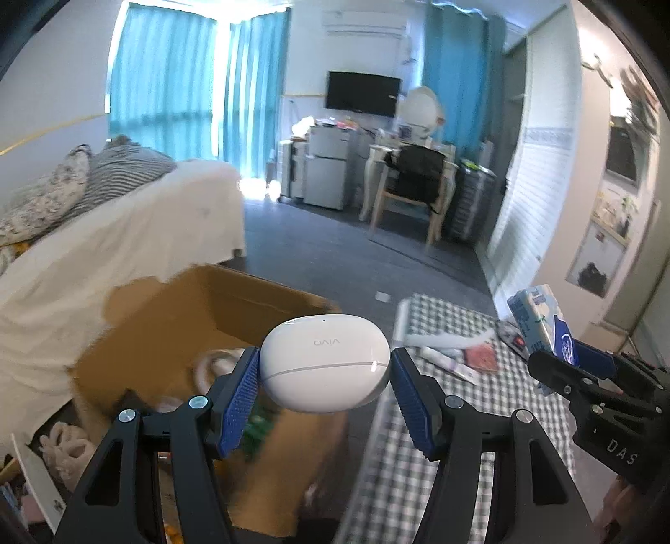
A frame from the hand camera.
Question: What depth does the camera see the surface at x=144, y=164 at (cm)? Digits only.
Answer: 96.5

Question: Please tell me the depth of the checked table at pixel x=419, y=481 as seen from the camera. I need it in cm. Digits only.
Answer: 22.2

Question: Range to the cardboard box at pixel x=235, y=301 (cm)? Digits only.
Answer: 39.0

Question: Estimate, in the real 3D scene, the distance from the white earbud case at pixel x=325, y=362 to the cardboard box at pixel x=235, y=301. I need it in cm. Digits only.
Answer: 32.2

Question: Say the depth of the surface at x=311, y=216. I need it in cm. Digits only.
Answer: 223.7

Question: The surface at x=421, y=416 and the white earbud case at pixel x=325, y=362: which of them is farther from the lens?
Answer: white earbud case at pixel x=325, y=362

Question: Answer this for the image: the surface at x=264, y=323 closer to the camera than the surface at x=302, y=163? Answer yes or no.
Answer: Yes.

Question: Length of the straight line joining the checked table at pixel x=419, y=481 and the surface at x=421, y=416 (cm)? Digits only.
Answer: 25.2

